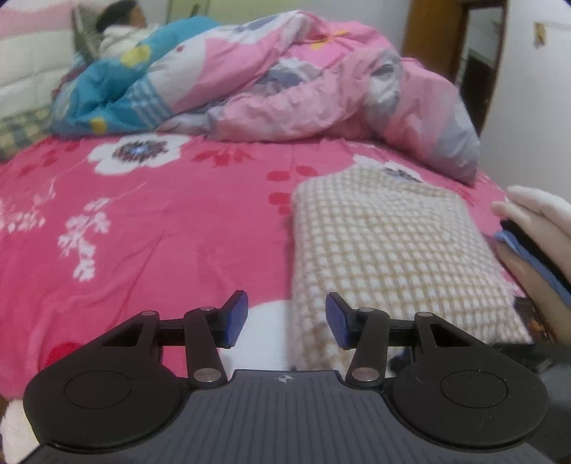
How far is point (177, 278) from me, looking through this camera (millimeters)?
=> 235 millimeters or so.
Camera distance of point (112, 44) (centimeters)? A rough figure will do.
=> Roughly 66 centimeters from the viewpoint.
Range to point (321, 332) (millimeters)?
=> That's 166 millimeters.
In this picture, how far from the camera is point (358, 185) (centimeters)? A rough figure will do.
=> Maybe 30 centimeters.
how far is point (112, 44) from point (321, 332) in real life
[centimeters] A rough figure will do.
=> Estimated: 117 centimeters.
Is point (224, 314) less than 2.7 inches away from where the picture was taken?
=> No.
